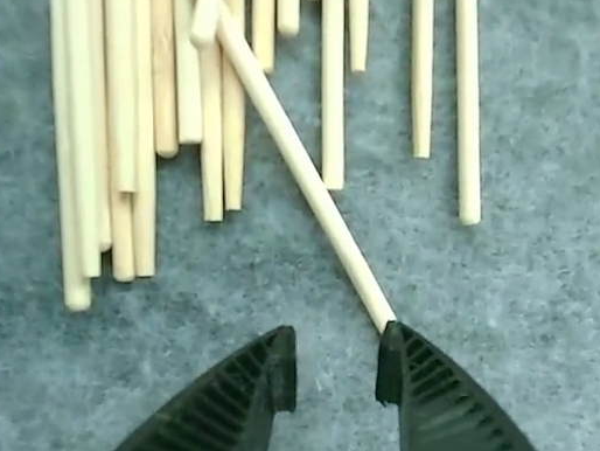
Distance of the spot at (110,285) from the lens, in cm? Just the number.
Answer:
15
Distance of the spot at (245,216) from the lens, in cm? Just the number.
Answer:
15
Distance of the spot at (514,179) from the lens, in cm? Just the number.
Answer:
16
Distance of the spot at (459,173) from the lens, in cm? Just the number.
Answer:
16
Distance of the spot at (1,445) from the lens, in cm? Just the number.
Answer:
14
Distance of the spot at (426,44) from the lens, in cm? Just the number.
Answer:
16
